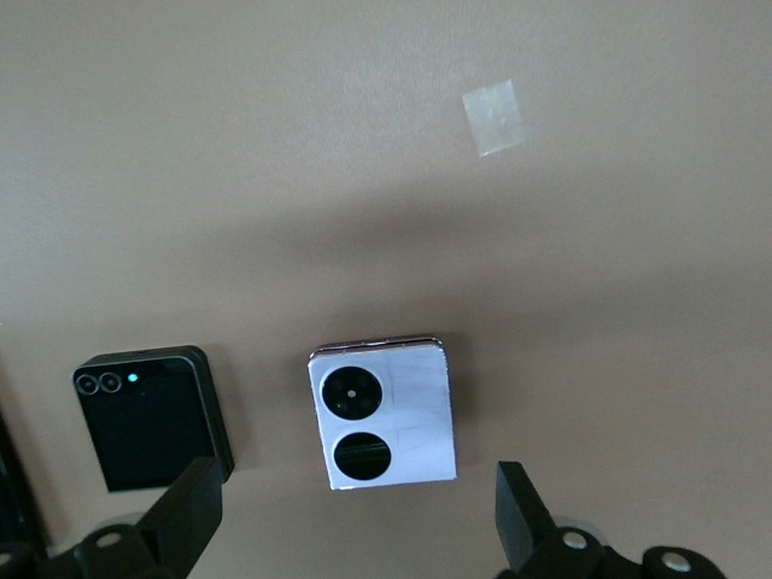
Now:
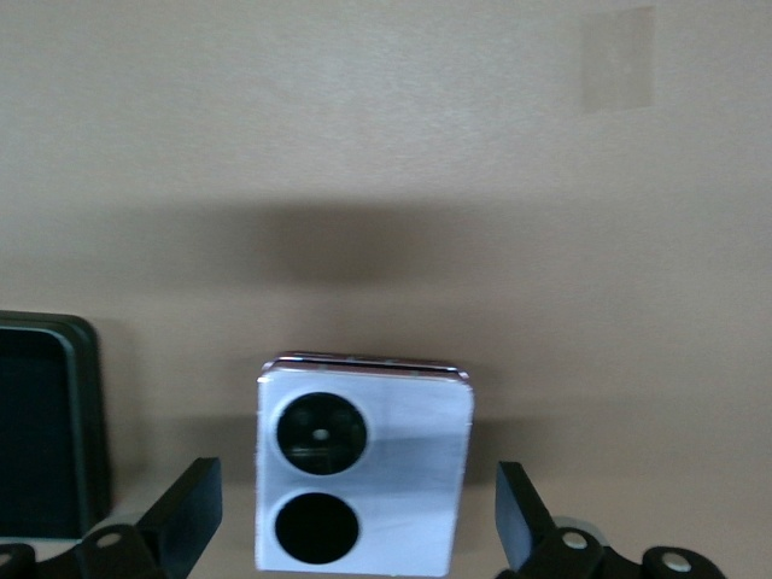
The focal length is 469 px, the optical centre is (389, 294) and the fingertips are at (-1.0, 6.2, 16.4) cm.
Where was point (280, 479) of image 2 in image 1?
[333, 427]
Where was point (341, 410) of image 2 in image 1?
[361, 376]
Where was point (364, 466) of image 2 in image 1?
[383, 410]
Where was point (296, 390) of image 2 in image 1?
[330, 368]
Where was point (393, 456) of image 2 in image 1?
[401, 401]
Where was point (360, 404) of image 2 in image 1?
[371, 371]
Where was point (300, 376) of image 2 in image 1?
[332, 359]
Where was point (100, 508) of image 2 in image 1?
[227, 464]
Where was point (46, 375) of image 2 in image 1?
[183, 383]
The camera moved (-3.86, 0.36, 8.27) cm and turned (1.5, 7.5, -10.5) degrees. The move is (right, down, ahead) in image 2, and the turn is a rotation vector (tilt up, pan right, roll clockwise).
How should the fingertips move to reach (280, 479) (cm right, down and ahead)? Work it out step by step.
Same point in image 1: (333, 427)
Lens distortion: small
Corrected for the turn = (333, 427) rotated by (-1.5, -7.5, 10.5) degrees = (243, 426)
Parallax in y = 426 - 479 = -53 px
Pixels from centre = 426 - 294 = 132 px
Depth = (focal length × move down - pixels from centre × move ahead) / parallax = (469 × 0.36 - 132 × 8.27) / (-53) = (168.84 - 1091.64) / (-53) = -922.8 / (-53) = 17.4 cm
Right of the camera = (x - centre x) × depth / focal length = (280 - 389) × 17.4 / 469 = -4.0 cm
Down from the camera = (y - centre y) × depth / focal length = (479 - 294) × 17.4 / 469 = 6.9 cm
Offset = (right, down, depth) - fingertips = (-4.0, 6.9, 17.4) - (-1.0, 6.2, 16.4) = (-3.0, 0.7, 1.0) cm
Would the fingertips close on that exact spot? maybe
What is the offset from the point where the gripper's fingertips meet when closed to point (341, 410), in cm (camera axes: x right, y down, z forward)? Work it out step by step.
Same point in image 1: (361, 376)
Lens distortion: small
Corrected for the turn = (361, 376) rotated by (-1.5, -7.5, 10.5) degrees = (282, 378)
Parallax in x = 282 - 341 = -59 px
Pixels from centre = 282 - 389 = -107 px
Depth = (focal length × move right - pixels from centre × move ahead) / parallax = (469 × (-3.86) - (-107) × 8.27) / (-59) = (-1810.34 - (-884.89)) / (-59) = -925.45 / (-59) = 15.7 cm
Right of the camera = (x - centre x) × depth / focal length = (341 - 389) × 15.7 / 469 = -1.6 cm
Down from the camera = (y - centre y) × depth / focal length = (410 - 294) × 15.7 / 469 = 3.9 cm
Offset = (right, down, depth) - fingertips = (-1.6, 3.9, 15.7) - (-1.0, 6.2, 16.4) = (-0.6, -2.3, -0.7) cm
Would the fingertips close on that exact spot? no
